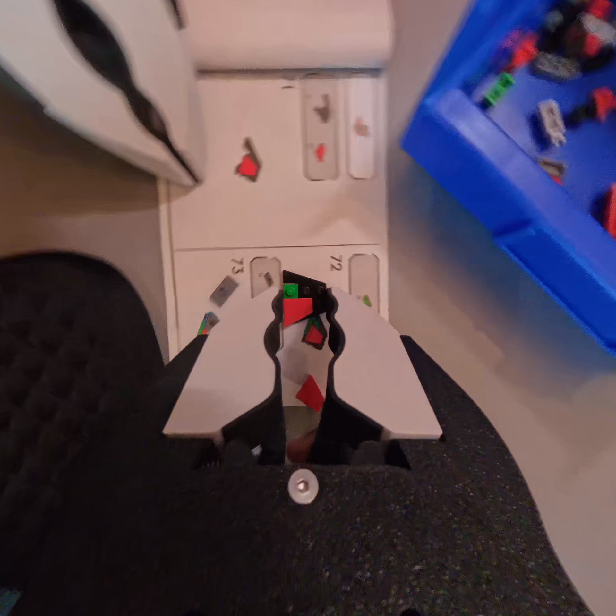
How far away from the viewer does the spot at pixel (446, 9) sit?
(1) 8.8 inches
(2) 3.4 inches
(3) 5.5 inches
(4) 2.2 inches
3
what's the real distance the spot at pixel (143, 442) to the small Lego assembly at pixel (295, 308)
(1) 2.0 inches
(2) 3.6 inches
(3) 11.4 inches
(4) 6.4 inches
2
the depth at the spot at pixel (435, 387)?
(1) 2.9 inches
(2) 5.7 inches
1
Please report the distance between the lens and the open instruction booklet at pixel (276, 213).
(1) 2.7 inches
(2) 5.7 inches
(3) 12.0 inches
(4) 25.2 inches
2
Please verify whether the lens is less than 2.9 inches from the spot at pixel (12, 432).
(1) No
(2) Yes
1
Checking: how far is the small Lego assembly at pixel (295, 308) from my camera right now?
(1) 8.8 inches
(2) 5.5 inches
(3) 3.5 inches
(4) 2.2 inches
2
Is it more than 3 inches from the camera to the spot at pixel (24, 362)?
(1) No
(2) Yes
2
